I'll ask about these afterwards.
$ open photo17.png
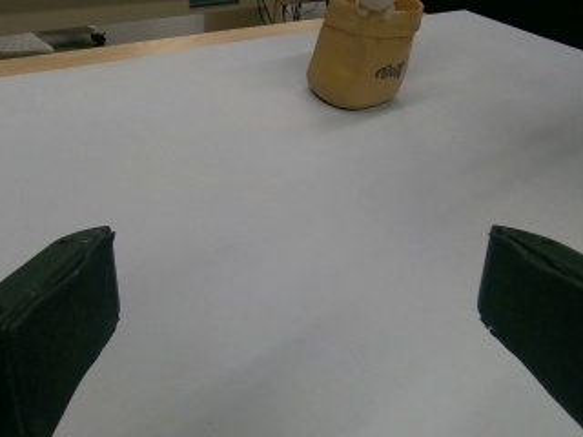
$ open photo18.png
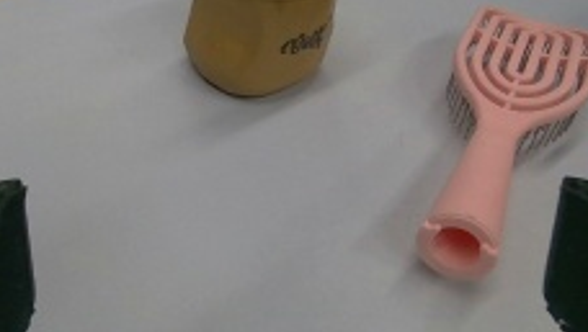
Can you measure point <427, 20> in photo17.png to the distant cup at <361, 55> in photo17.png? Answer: 337 millimeters
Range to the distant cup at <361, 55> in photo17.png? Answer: 309 millimeters
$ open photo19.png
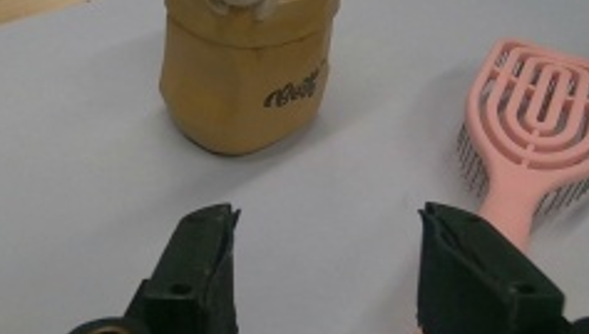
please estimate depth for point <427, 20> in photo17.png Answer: 576 millimeters
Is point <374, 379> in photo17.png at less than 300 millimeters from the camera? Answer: Yes
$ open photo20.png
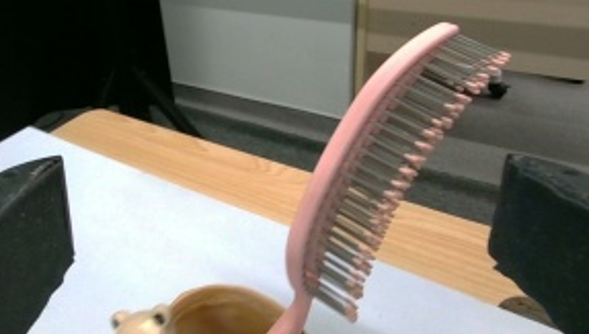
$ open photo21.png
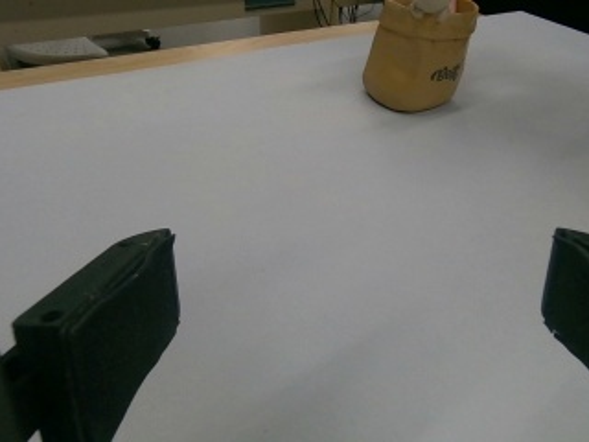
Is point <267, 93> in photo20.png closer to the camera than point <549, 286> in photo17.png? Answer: No
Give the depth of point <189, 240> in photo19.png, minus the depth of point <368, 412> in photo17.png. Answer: -64 millimeters
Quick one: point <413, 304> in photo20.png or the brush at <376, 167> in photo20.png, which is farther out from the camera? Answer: Point <413, 304> in photo20.png
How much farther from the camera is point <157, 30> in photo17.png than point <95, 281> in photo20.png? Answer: 1615 millimeters
